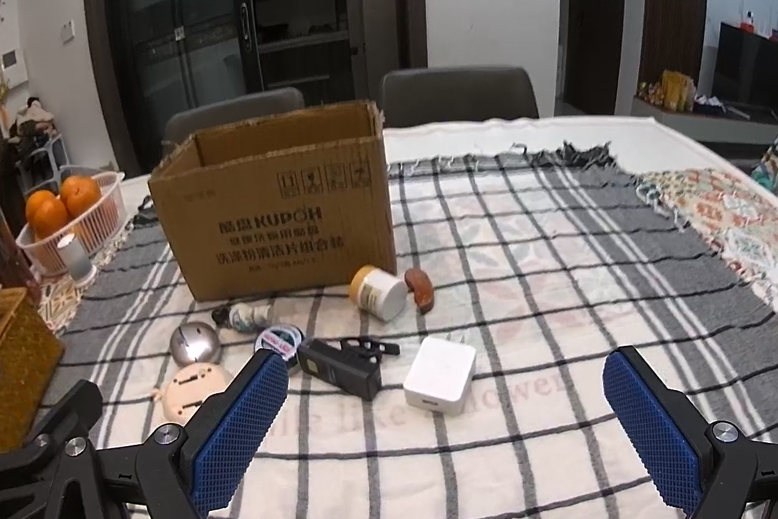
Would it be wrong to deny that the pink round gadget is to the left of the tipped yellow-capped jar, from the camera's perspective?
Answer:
yes
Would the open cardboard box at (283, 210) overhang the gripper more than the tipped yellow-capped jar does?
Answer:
yes
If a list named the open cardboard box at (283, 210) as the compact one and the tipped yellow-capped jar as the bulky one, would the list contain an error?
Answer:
yes
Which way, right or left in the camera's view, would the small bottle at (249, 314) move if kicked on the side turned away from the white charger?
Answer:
right
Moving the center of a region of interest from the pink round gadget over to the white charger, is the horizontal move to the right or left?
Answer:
right
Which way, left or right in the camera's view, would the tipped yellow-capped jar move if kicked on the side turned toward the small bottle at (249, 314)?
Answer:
right
